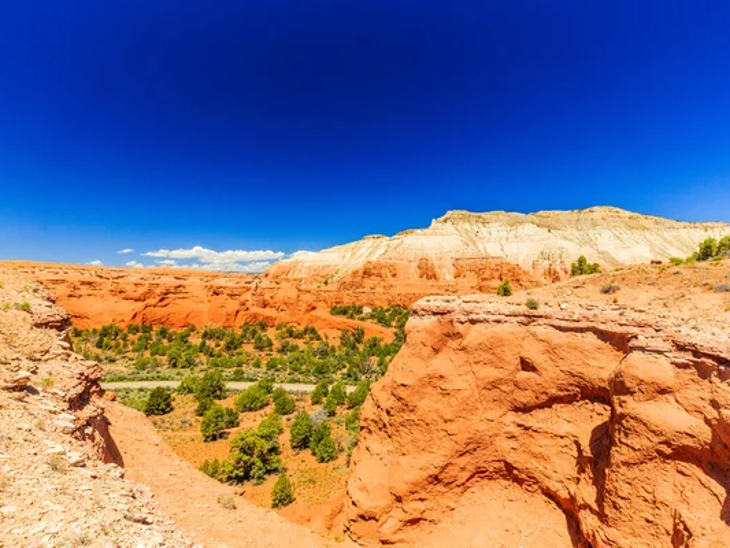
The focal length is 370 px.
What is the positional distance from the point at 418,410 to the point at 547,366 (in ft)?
14.0

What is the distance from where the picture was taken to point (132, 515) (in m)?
5.70

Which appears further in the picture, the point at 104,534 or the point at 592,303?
the point at 592,303

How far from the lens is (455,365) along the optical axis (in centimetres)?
1255

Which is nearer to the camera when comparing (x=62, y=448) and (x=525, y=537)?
(x=62, y=448)

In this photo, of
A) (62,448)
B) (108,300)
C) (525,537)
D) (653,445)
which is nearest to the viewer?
(62,448)

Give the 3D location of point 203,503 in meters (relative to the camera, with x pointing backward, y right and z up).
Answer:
(-11.46, -5.06, -7.17)

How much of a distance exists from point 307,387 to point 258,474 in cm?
1795

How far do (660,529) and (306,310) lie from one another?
6401 cm

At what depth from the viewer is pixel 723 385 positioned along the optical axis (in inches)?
319

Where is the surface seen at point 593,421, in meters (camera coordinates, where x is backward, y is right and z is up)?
(-10.77, 6.38, -4.14)

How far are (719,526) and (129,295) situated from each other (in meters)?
68.9

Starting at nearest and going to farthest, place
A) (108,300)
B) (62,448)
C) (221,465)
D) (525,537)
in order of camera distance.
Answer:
(62,448) < (525,537) < (221,465) < (108,300)

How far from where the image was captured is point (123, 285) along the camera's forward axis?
6057 cm

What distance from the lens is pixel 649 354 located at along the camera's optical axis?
31.0 feet

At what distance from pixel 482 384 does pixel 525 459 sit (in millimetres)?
2459

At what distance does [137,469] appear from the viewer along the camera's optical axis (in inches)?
469

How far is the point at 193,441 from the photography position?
2435 cm

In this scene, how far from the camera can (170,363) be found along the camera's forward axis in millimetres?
44367

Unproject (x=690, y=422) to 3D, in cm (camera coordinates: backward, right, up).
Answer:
(-849, 709, -325)

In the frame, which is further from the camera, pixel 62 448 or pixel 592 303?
pixel 592 303

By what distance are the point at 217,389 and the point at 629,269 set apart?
30865mm

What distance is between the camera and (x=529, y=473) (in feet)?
38.1
